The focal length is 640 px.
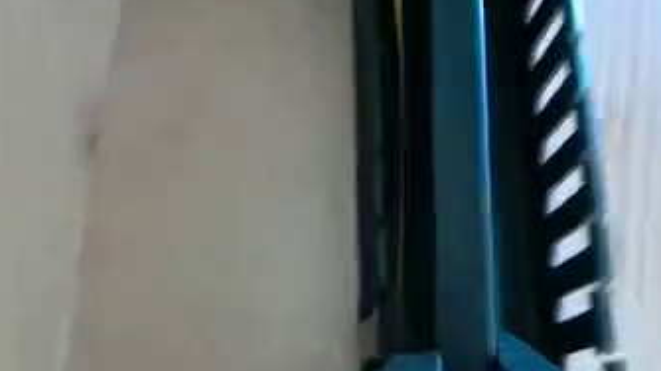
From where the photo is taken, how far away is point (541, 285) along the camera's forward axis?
16.5 cm

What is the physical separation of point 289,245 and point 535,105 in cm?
8.0

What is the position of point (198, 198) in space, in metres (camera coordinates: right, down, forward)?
(-0.035, 0.004, 0.177)

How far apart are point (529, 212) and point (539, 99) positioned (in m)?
0.03

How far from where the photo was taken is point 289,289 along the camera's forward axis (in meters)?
0.17

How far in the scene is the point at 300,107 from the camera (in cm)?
18.7

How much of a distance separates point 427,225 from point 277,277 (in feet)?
0.25

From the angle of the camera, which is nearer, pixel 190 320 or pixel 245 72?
pixel 190 320

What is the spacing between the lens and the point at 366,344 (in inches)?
6.42

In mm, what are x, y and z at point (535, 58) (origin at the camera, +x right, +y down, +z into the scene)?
(59, -36, 182)

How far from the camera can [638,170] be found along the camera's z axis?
18.2 cm

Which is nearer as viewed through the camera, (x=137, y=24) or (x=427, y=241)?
(x=427, y=241)

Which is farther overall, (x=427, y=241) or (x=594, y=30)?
(x=594, y=30)

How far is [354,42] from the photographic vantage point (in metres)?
0.19

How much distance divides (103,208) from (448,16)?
0.11 metres

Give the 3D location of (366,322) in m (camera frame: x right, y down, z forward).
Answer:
(0.009, 0.036, 0.165)

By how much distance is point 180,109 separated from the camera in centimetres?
18.6

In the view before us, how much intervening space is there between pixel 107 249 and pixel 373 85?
83 millimetres

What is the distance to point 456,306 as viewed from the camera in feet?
0.31

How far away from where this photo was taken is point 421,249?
0.10m

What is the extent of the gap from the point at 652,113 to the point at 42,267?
0.18 m

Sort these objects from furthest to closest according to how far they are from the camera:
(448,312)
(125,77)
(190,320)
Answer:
1. (125,77)
2. (190,320)
3. (448,312)

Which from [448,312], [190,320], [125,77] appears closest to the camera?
[448,312]
